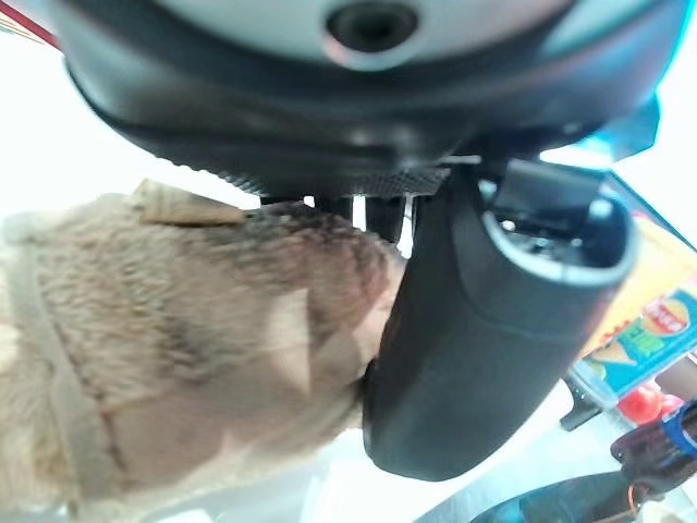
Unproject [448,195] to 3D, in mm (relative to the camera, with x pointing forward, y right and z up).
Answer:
(62, 15, 15)

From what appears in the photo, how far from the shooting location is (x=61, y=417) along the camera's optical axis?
70 millimetres

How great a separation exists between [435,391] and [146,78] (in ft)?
0.251

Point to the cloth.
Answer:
[186,338]

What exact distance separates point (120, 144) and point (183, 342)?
18.7 centimetres

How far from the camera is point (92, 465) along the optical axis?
0.226 ft

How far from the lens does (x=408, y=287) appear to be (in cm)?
7.5

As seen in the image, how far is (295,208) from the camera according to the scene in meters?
0.086

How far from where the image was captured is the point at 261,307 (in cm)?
8.4

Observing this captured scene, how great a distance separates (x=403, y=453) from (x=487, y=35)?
3.55 inches

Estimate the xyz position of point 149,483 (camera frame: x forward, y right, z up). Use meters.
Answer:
(0.072, -0.048, -0.046)

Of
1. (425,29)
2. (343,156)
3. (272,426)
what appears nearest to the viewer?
(425,29)

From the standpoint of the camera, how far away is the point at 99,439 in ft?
0.229

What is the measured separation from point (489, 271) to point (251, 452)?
0.074 metres

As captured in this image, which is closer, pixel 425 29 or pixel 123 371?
pixel 425 29

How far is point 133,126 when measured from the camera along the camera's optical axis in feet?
0.183

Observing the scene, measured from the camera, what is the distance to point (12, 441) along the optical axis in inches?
2.57

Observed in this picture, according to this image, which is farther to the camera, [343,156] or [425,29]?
[343,156]
